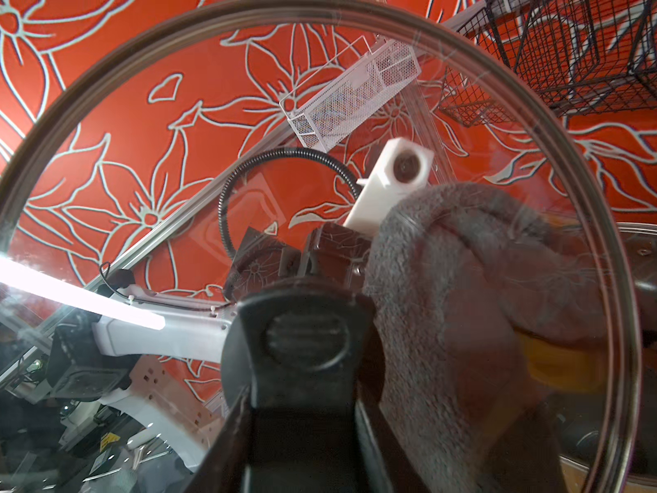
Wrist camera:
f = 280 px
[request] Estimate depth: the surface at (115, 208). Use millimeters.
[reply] Maybe 568 mm.
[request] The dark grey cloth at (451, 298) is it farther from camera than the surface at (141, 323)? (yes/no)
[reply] no
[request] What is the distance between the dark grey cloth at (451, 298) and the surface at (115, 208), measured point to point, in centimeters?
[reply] ~69.4 cm
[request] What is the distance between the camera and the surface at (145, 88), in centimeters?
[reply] Close to 53.0 cm.
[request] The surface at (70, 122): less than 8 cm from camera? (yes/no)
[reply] no
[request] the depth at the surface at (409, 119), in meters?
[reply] Estimated at 0.773 m.
